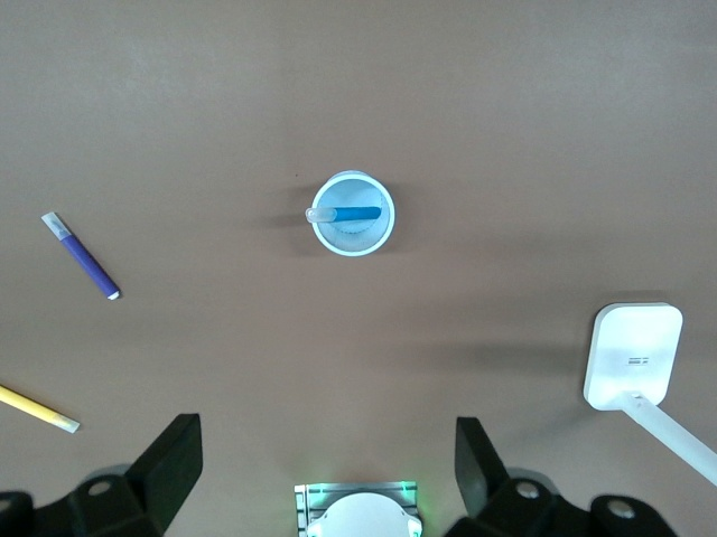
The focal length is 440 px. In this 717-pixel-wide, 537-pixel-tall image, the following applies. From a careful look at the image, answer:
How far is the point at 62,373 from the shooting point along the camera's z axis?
618mm

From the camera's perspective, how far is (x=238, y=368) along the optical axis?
625mm

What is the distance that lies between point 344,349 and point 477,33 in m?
0.44

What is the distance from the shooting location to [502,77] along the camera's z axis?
521mm

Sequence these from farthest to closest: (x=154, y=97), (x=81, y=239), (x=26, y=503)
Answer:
(x=81, y=239) > (x=154, y=97) > (x=26, y=503)

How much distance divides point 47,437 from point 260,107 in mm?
586

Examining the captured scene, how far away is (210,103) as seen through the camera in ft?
1.71

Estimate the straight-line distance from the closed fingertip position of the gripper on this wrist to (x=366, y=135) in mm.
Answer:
437

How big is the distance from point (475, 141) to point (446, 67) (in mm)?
95

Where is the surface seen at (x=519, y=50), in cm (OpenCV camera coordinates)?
(18.9, -26.2, 51.3)

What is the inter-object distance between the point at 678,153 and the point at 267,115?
52.7cm

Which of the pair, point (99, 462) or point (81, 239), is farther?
point (99, 462)

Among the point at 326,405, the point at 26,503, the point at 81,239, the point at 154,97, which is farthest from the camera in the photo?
the point at 326,405

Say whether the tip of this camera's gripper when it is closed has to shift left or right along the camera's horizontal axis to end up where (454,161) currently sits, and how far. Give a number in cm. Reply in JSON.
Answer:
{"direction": "right", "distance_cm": 12.9}

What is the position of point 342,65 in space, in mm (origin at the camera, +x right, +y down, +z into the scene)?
(-22, -243, 512)

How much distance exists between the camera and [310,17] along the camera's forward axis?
1.626ft

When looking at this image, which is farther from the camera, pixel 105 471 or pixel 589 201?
pixel 105 471

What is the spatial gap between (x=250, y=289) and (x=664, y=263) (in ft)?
1.89

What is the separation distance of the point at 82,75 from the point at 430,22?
0.41 m

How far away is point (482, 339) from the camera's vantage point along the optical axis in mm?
624

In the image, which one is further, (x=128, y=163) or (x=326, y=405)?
(x=326, y=405)

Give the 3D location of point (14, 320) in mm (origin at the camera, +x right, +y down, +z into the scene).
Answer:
(-479, 70, 593)

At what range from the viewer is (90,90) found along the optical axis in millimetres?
511

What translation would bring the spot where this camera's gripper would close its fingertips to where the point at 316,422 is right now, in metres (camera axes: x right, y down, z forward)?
(-0.057, 0.171, 0.493)

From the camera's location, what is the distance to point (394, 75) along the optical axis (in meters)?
0.52

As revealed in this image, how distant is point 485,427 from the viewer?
2.195ft

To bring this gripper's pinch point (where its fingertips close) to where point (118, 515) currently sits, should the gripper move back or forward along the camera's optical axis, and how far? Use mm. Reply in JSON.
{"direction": "back", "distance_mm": 68}
